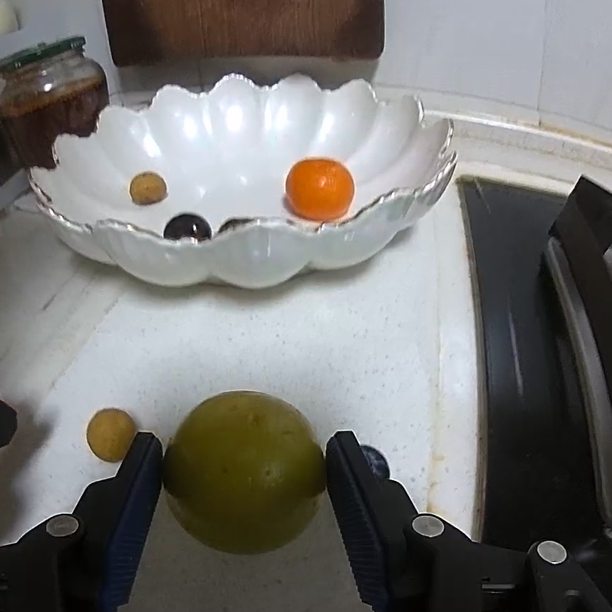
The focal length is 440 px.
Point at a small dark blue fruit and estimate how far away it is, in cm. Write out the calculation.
Pixel: (187, 224)
Edge pixels: (166, 225), (210, 228)
Size in pixels = sqrt((210 - 166)^2 + (228 - 225)^2) = 44 px
Physical size ≈ 2.7 cm
Distance from the camera = focal length * physical size / size in pixels = 440 * 2.7 / 44 = 27.0 cm
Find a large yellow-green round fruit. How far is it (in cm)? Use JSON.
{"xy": [243, 468], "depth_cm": 10.5}
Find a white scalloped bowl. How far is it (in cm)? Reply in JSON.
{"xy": [223, 147], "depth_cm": 37.1}
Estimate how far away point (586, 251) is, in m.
0.179
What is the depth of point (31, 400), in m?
0.210
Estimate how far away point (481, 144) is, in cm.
33.9
